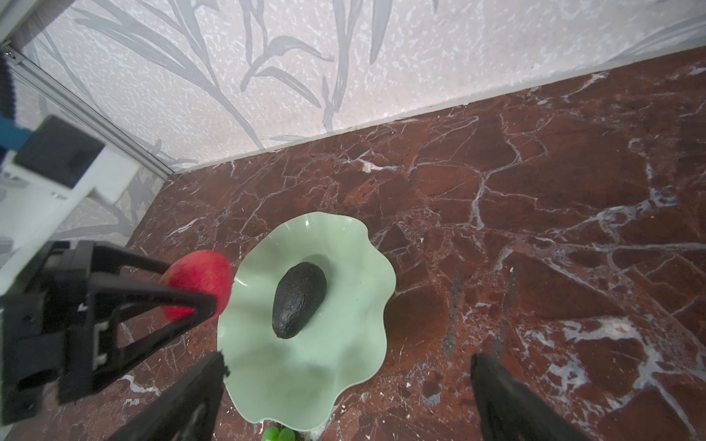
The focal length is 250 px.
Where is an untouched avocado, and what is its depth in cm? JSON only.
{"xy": [300, 293], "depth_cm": 30.1}
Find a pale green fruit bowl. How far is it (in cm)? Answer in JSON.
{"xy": [285, 383], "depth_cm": 27.8}
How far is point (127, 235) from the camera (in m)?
0.720
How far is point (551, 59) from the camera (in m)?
0.384
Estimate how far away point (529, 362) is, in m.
0.229
